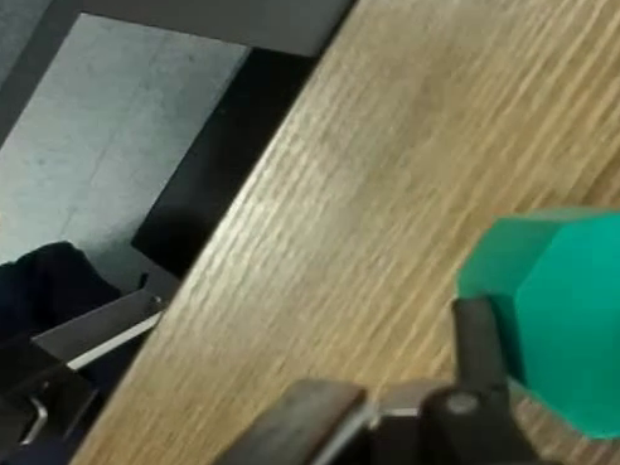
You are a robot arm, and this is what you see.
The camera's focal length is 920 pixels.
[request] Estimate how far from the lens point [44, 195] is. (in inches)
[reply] 38.8 inches.
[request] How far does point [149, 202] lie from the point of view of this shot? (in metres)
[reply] 0.963 metres.
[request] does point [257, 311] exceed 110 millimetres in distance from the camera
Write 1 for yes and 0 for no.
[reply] 1
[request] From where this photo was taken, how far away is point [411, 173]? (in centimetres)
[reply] 22.3 centimetres.
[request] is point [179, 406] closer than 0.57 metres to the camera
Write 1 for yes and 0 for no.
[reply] 1
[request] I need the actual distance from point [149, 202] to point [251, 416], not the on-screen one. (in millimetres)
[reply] 741 millimetres.
